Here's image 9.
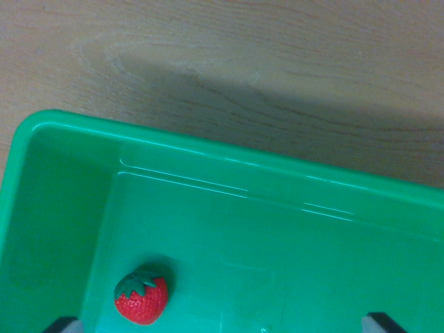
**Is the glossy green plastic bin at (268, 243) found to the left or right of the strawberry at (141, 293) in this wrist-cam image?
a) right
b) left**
a) right

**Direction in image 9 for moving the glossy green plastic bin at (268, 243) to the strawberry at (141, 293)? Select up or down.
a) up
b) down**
b) down

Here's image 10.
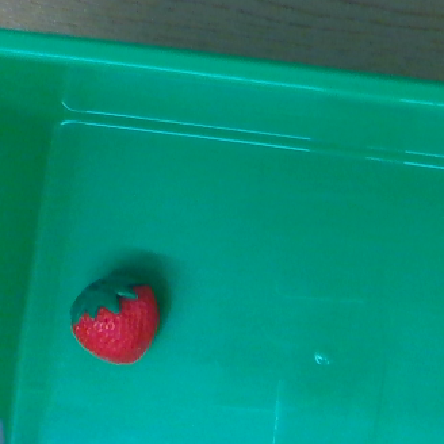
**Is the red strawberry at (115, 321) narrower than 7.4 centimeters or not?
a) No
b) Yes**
b) Yes

